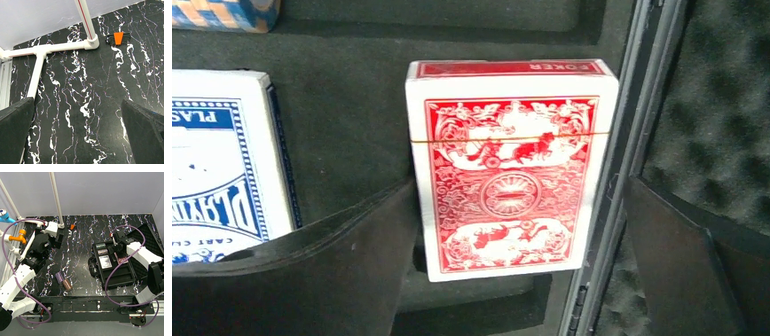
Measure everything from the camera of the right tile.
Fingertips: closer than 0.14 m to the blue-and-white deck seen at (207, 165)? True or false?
True
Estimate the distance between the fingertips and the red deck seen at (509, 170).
1.3 cm
